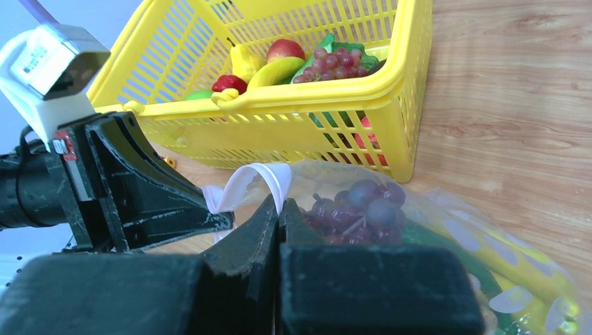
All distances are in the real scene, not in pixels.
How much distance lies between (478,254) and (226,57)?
0.56 m

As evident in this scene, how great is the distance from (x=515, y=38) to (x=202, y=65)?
520 millimetres

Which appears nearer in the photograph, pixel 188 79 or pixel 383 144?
pixel 383 144

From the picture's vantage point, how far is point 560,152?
332mm

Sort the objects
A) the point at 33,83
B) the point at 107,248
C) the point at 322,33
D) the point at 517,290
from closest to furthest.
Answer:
the point at 33,83 → the point at 107,248 → the point at 517,290 → the point at 322,33

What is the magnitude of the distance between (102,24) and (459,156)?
0.78m

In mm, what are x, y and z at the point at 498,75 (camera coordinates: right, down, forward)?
(280, -123, 405)

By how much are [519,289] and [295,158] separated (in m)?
0.27

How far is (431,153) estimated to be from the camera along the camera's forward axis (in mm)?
401

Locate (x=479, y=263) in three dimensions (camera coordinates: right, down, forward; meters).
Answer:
(0.181, 0.095, 0.289)

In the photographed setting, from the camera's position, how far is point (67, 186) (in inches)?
7.55

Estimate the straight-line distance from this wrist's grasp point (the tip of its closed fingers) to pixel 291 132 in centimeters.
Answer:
17.1

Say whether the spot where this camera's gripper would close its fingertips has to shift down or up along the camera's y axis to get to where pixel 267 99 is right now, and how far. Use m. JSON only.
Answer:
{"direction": "up", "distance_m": 0.069}

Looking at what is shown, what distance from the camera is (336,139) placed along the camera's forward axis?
303mm

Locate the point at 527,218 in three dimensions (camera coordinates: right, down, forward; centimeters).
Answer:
(25.3, 5.6, 31.9)

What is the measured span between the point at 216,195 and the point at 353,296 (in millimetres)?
219

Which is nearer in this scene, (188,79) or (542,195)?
(542,195)

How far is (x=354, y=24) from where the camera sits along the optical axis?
19.37 inches

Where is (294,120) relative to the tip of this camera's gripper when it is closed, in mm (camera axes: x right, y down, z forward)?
(7, -60, 130)

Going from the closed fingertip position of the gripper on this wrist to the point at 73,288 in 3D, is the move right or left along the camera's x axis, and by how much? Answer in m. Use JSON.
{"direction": "left", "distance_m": 0.017}

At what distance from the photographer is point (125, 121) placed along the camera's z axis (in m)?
0.22

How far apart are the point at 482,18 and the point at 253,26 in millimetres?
385

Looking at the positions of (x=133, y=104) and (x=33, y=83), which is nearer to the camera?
(x=33, y=83)

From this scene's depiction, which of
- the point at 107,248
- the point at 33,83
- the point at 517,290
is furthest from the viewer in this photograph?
the point at 517,290

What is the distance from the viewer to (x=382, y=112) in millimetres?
230

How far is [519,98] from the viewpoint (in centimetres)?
37.9

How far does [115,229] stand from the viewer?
216mm
